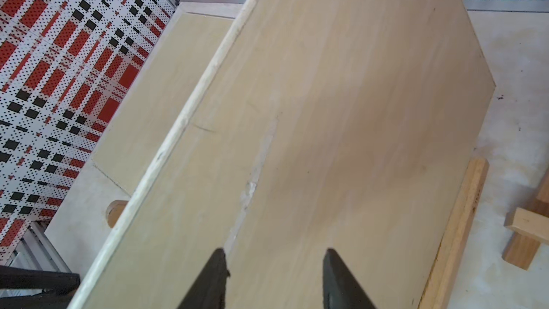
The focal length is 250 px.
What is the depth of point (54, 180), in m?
0.690
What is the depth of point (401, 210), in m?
0.218
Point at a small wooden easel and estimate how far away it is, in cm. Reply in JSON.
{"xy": [534, 224], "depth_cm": 24.9}
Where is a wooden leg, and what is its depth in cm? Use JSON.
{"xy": [519, 253], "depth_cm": 26.6}
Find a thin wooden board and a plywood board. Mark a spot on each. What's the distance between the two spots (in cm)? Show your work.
Thin wooden board: pixel (146, 115), depth ≈ 63.7 cm
Plywood board: pixel (315, 150), depth ≈ 15.5 cm
Difference in the image plane ≈ 34.9 cm
Depth difference = 63.7 − 15.5 = 48.2 cm
Distance = √(difference in the image plane² + depth difference²) = √(34.9² + 48.2²) = 59.5 cm
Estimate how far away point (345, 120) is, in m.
0.166
